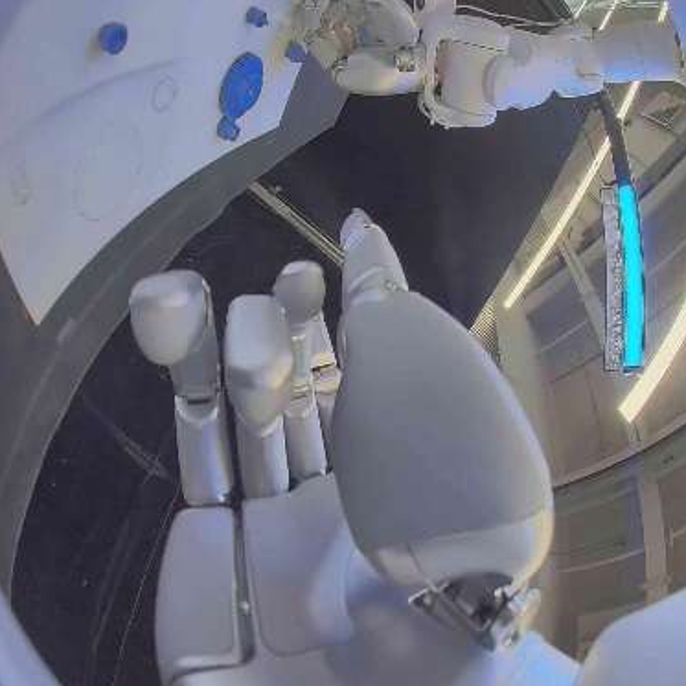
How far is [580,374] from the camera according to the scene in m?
1.907

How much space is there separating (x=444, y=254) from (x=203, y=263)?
3.714ft

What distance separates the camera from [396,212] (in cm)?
111.8

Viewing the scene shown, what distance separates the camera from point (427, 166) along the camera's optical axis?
3.283ft

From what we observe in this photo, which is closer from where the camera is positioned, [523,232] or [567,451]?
[523,232]

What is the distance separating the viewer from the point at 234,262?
774 millimetres

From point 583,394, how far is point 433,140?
8.323 ft

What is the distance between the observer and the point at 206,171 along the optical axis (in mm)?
262

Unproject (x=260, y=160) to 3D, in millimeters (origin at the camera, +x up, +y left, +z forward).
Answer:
(262, 157, 394)

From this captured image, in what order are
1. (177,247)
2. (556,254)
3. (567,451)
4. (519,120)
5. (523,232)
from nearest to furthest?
(177,247) < (519,120) < (523,232) < (567,451) < (556,254)

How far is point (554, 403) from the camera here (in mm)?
2037

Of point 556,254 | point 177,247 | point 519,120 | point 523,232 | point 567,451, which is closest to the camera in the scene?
point 177,247

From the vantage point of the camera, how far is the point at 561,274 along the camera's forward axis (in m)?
2.417

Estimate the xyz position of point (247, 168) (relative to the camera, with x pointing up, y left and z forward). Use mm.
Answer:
(231, 167, 363)

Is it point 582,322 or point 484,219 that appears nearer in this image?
point 484,219

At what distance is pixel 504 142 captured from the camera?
2.951 feet

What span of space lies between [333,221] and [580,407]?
2.708 meters

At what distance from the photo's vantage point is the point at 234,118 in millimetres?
218

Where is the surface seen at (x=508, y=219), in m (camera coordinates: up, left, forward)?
(0.541, -0.909, 1.105)

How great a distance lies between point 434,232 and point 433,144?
36.2 cm

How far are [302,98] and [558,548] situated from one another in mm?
2710

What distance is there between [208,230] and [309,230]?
1.237ft

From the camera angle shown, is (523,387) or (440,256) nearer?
(440,256)
